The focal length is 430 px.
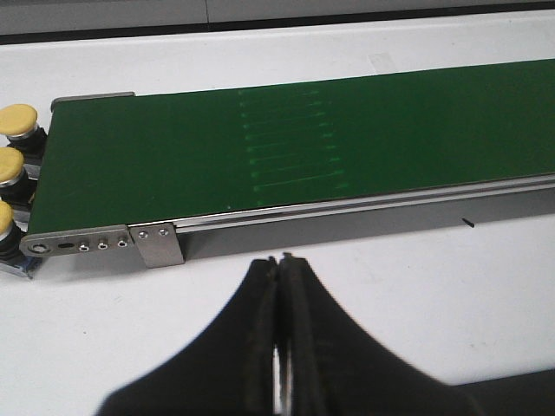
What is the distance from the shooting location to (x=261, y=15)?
0.612 metres

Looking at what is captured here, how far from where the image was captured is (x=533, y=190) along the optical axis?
0.391 meters

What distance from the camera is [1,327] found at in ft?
1.168

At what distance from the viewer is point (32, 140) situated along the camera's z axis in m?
0.406

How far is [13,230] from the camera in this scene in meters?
0.344

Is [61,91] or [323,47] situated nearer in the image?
[61,91]

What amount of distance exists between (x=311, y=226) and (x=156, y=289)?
0.511 ft

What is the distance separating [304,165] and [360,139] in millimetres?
62

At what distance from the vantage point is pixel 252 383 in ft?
0.187

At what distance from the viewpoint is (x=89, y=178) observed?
1.187ft

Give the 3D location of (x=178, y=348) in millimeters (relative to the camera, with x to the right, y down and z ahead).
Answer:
(-82, 129, 350)

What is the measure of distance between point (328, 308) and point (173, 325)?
30.7 cm

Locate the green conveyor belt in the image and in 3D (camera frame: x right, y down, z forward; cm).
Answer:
(286, 147), at (0.8, -3.9, 38.8)

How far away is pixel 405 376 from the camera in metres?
0.060

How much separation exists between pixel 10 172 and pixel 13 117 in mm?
66

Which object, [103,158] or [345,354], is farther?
[103,158]

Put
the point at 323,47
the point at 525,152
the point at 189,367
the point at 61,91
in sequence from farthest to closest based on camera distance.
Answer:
the point at 323,47, the point at 61,91, the point at 525,152, the point at 189,367

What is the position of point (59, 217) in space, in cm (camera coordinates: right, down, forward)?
(-17.2, 2.1, 33.8)
